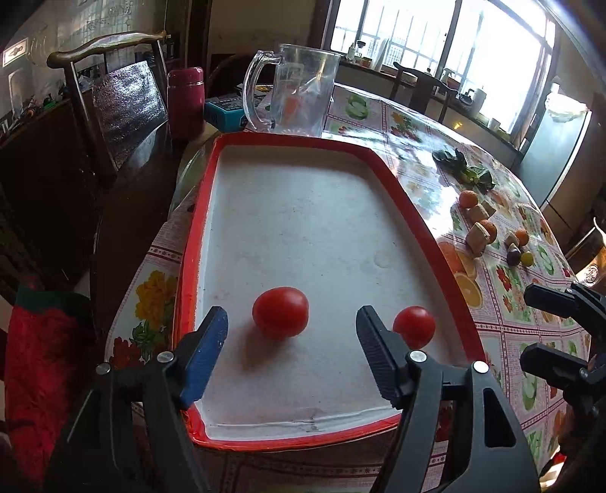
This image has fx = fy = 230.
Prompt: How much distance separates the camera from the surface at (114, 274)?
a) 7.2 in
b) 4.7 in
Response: a

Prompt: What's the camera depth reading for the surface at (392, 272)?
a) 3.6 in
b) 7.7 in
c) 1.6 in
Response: b

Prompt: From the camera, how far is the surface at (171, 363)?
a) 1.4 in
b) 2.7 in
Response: b

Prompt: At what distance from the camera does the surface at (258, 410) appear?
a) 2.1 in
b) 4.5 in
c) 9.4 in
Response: b

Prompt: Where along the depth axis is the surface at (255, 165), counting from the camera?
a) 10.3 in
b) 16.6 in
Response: a

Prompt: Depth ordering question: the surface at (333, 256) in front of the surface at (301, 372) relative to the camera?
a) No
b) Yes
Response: a

